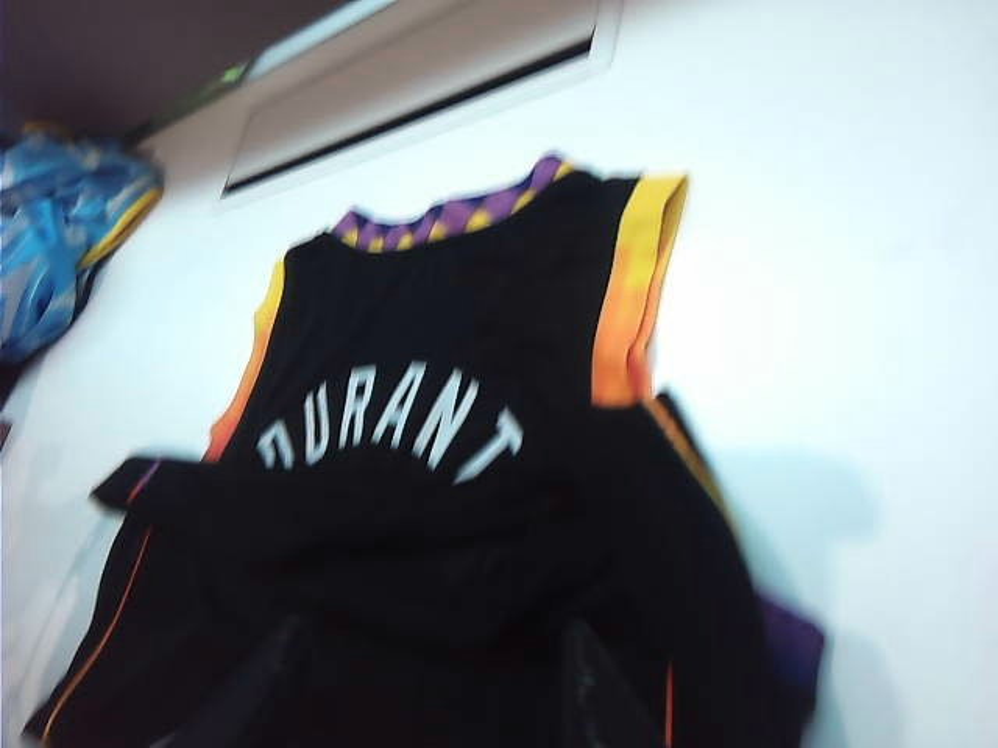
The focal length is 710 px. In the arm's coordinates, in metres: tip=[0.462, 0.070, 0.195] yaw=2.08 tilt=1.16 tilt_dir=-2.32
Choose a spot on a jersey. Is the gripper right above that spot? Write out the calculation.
Jersey: at (452, 468)
Where the gripper would land: (782, 722)
Error right in the image ≈ -0.133 m
Error up in the image ≈ 0.105 m
Image right, in the arm's axes = (cos(yaw), sin(yaw)) = (cos(2.08), sin(2.08)) = (-0.487, 0.873)
Image up, in the arm's axes = (-sin(yaw), cos(yaw)) = (-0.873, -0.487)
Move = error right × image right + error up × image up = -0.133 × (-0.487, 0.873) + 0.105 × (-0.873, -0.487) = (-0.027, -0.167) m
Goal = tip + move = (0.462, 0.070) + (-0.027, -0.167) = (0.435, -0.097) m
Distance to move = √((-0.027)² + (-0.167)²) = 0.169 m
Lined up (within 0.02 m)? 0.169 ≥ 0.02, so no
